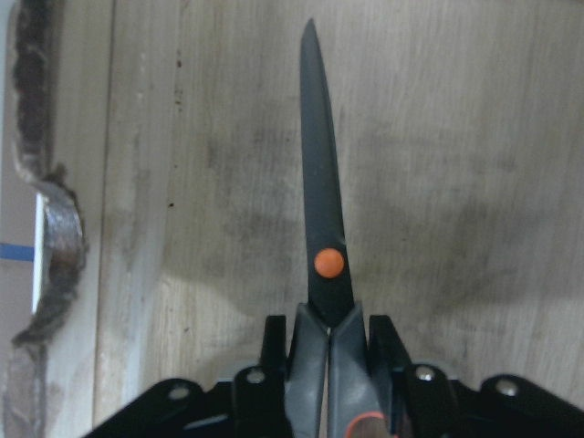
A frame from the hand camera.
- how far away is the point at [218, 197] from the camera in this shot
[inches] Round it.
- 6 inches
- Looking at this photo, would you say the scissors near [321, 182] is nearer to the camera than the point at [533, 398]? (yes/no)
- No
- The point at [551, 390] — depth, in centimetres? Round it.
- 18 centimetres
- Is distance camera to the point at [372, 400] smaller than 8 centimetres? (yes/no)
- No
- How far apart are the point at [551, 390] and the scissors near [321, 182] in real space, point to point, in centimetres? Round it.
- 13 centimetres
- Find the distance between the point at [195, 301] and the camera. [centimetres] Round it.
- 16 centimetres
